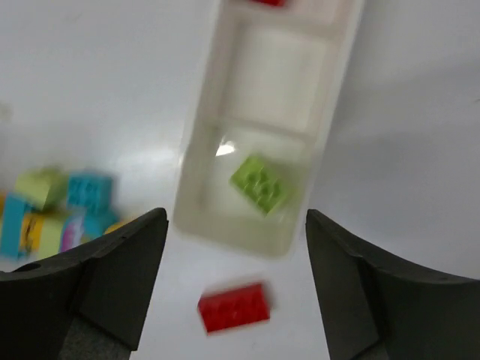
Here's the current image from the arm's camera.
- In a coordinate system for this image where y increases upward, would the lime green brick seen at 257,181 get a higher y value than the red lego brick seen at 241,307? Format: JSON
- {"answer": "yes"}
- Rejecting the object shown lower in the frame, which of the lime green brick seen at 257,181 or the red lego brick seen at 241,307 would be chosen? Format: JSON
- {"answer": "the lime green brick"}
